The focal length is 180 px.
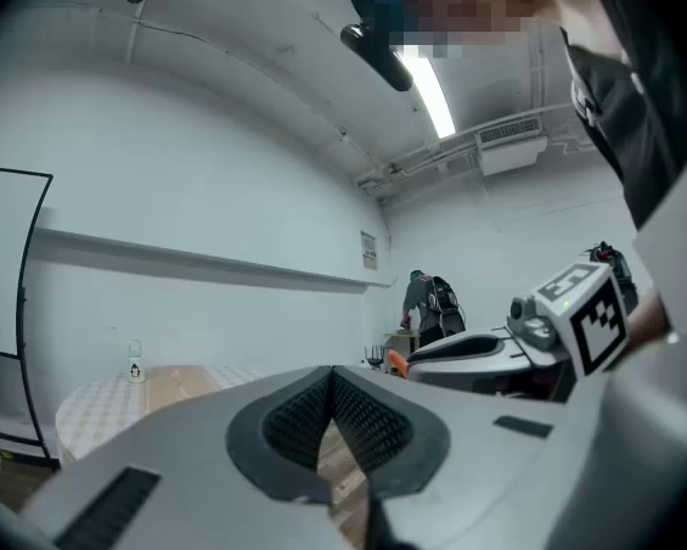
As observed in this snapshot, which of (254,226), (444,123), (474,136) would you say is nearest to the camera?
(254,226)

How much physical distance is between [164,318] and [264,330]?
706 mm

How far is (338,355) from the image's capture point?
1.885 metres

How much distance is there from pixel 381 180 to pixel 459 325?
82.85 inches

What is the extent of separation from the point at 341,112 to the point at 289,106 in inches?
21.31

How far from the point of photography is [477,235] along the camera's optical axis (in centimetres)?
217.7

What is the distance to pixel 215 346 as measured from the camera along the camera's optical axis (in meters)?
1.014

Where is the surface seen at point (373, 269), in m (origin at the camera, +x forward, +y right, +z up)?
(2.476, 0.412, 0.074)

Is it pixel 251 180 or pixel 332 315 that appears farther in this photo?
pixel 332 315

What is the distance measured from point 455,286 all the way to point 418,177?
178.3 cm

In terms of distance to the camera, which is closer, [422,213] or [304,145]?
[304,145]

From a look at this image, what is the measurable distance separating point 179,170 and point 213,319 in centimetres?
102.2

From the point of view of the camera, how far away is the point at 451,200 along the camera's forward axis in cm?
240.0

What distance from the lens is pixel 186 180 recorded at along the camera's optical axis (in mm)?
865

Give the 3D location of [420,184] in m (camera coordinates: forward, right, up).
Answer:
(2.664, 1.234, 1.429)

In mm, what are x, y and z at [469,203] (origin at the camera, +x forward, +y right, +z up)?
(2245, 1785, 984)

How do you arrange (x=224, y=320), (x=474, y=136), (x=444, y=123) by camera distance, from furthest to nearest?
(x=474, y=136), (x=444, y=123), (x=224, y=320)

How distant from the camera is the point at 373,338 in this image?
2.374 metres

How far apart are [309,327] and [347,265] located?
784 mm

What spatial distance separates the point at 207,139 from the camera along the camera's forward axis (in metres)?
0.970

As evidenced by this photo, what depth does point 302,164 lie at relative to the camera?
1.714m

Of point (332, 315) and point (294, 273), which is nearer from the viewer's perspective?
point (294, 273)

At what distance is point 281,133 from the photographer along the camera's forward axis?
5.082 feet
